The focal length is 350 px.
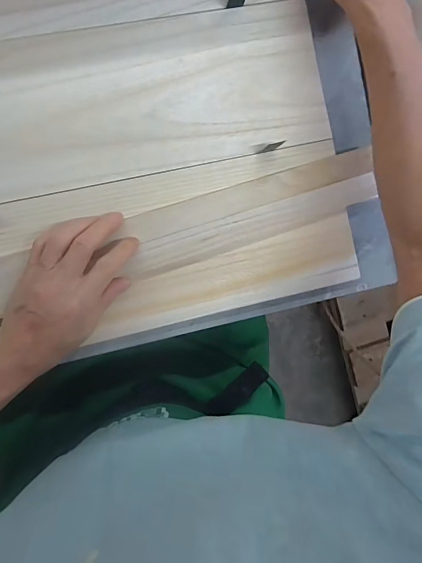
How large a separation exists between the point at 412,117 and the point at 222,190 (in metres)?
0.171

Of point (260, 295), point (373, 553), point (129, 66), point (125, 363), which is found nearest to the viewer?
point (373, 553)

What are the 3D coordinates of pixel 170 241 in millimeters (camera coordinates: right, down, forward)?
(-42, -44, 343)

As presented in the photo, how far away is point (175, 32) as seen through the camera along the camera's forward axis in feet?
0.992

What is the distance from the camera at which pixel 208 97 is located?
0.324m

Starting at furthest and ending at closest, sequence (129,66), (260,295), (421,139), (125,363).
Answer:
(125,363) > (260,295) > (129,66) > (421,139)

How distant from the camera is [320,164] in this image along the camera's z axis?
358 millimetres

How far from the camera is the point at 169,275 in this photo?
1.180 feet

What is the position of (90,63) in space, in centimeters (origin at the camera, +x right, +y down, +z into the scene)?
(-11.7, -21.1, 28.9)

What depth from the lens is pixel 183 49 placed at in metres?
0.308

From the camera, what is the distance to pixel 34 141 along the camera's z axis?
0.977 feet

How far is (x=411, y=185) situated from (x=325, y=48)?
200 mm

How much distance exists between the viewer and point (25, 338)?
29.0cm

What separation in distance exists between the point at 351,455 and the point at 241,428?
8.2 cm

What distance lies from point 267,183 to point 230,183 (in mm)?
38

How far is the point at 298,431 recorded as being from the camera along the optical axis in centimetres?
29.4

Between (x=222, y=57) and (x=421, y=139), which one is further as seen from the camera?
(x=222, y=57)

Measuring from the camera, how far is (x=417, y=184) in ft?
0.852

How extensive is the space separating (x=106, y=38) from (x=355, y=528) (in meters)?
0.408

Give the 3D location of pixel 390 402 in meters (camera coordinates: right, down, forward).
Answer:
(0.112, 0.071, 0.253)

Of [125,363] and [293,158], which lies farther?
[125,363]

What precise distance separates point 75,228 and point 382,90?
11.34 inches

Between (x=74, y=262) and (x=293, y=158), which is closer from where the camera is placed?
(x=74, y=262)
